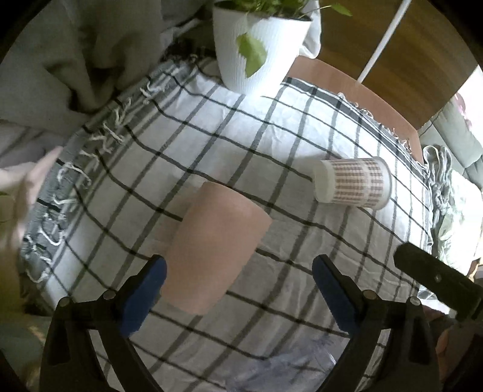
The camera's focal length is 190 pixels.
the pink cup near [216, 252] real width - 2.6 inches
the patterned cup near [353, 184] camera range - 7.2 inches
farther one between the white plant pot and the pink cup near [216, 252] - The white plant pot
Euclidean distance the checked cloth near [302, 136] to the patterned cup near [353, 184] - 4.6 inches
